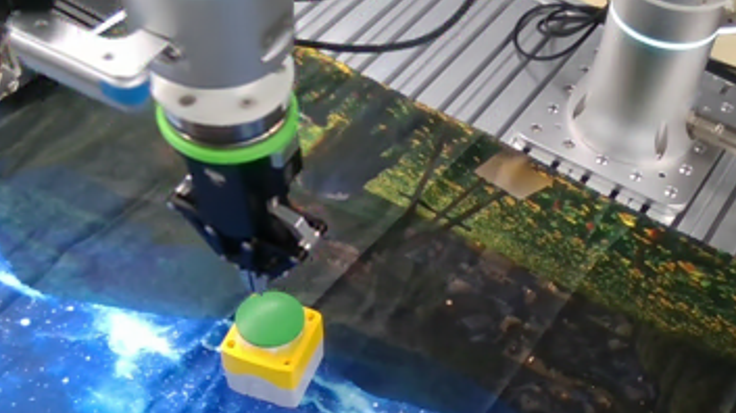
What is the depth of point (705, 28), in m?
1.004
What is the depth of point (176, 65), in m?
0.533
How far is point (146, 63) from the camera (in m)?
0.543
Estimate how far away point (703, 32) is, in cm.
100.7
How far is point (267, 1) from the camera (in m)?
0.520
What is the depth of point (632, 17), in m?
1.009
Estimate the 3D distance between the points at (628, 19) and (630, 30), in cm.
1.1
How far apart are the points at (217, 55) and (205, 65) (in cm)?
1.0
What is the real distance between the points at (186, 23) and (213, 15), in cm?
1.5
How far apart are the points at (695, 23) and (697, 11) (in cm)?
1.6
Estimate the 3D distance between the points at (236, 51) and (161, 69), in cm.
4.7
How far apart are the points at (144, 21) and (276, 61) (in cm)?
7.6
